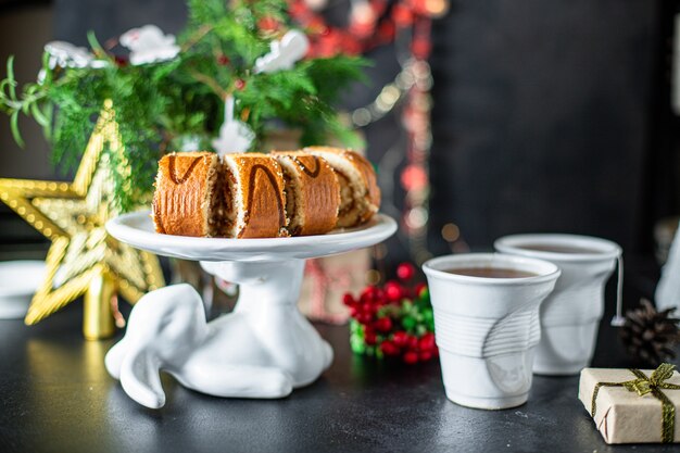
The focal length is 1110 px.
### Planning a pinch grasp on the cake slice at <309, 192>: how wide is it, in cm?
4cm

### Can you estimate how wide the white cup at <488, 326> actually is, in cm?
7cm

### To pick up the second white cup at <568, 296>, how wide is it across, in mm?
80mm

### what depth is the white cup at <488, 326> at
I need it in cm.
70cm

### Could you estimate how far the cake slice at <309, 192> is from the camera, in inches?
28in

